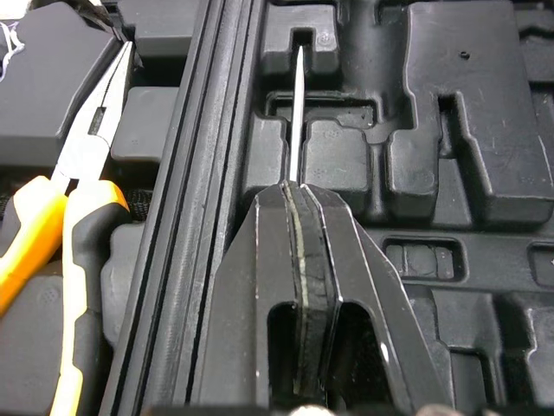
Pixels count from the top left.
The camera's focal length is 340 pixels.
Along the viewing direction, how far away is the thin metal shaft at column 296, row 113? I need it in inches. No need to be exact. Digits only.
5
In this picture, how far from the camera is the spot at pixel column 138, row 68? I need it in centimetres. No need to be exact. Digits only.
14
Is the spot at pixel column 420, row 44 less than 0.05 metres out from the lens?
Nope.
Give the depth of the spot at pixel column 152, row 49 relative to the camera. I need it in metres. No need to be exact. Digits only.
0.13
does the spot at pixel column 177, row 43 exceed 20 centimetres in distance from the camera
Nope.
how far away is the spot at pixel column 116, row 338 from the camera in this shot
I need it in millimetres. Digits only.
87
